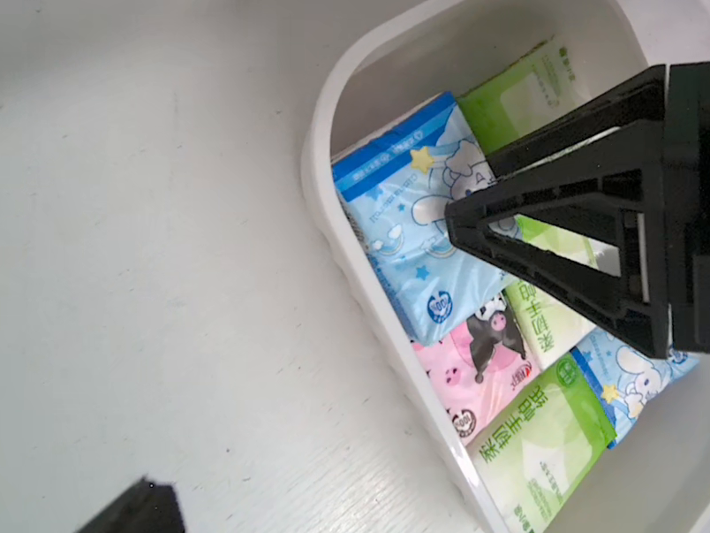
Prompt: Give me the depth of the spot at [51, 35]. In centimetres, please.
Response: 23.6 cm

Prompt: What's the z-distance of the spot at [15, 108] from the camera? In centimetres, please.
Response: 23.4 cm

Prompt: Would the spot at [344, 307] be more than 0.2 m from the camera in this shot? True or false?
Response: true

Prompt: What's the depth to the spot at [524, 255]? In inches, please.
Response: 7.7 in

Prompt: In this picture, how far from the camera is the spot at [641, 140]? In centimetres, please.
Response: 15.6 cm

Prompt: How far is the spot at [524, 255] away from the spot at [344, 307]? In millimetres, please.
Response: 102 mm

